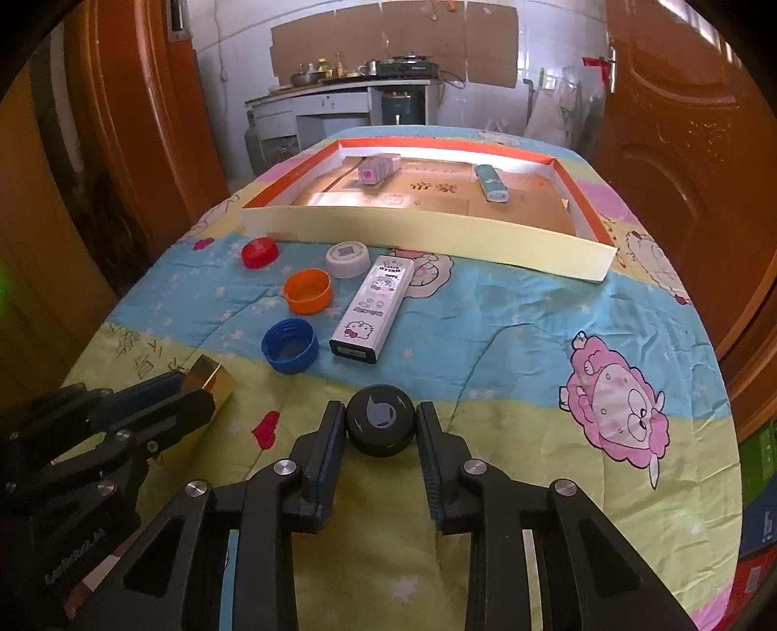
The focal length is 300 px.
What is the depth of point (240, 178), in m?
2.347
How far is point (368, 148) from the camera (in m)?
0.359
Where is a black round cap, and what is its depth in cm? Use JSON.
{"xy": [379, 415], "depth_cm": 11.7}
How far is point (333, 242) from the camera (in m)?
0.226
